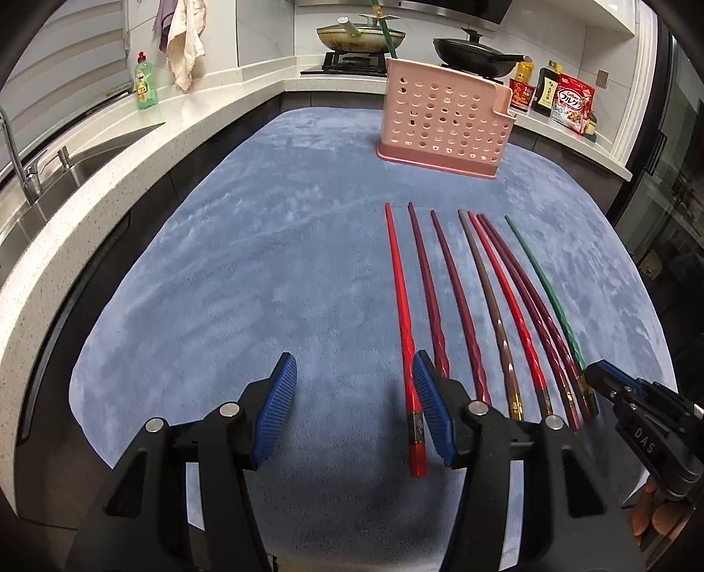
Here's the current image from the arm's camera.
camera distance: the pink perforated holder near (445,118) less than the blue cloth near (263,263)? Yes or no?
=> No
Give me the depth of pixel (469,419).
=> About 70 mm
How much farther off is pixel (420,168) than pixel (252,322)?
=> About 161 mm
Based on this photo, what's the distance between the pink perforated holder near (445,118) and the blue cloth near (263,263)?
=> About 283 mm
